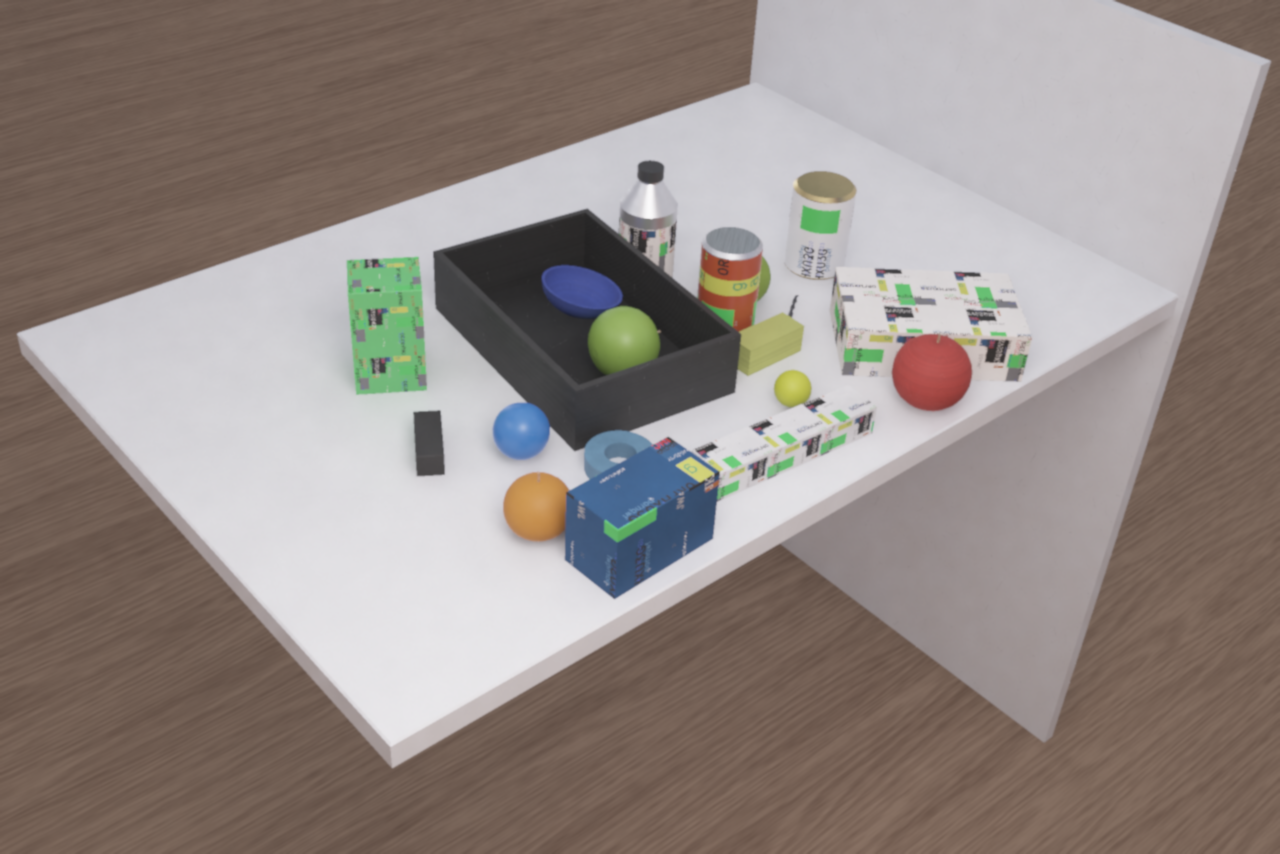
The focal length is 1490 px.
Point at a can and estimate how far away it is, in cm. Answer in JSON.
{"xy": [819, 224], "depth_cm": 171.8}
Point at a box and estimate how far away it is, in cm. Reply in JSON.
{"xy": [640, 516], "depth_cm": 128.6}
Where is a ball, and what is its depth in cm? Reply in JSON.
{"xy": [792, 388], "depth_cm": 153.6}
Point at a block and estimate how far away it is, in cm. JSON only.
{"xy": [429, 443], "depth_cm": 144.4}
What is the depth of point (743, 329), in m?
1.628
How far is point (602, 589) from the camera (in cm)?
132.9
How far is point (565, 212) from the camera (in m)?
1.868
